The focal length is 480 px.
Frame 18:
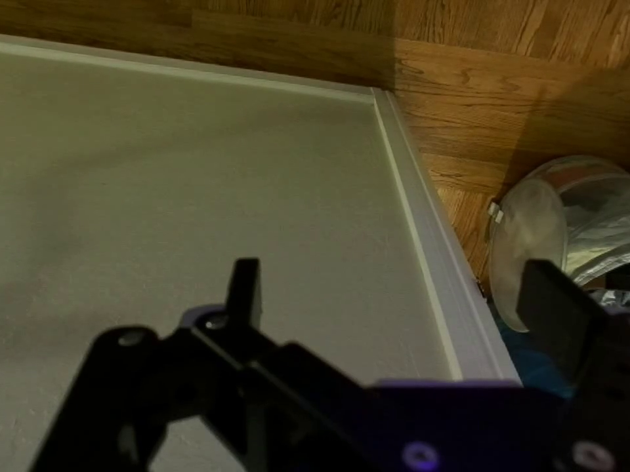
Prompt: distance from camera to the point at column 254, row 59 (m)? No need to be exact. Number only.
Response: 1.4

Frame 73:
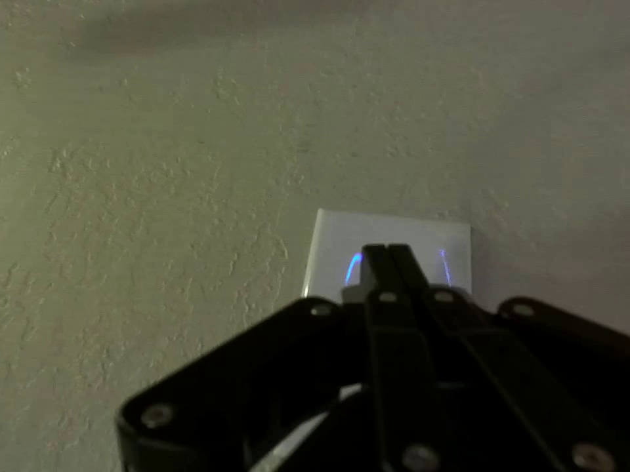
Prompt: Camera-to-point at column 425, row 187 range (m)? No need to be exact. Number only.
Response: 0.3

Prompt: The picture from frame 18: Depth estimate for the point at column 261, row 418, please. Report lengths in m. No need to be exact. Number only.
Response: 0.1

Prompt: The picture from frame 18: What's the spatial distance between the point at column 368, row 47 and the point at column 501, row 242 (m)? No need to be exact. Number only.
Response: 0.7

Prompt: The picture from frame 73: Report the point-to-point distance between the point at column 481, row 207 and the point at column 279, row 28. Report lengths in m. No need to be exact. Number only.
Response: 0.2

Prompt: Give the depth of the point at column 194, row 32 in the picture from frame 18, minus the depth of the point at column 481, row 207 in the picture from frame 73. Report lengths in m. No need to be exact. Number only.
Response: 1.1

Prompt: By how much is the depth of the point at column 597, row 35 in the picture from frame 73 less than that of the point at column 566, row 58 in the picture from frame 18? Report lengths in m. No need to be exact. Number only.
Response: 1.1

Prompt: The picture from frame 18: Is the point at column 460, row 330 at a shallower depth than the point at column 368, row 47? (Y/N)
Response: Y

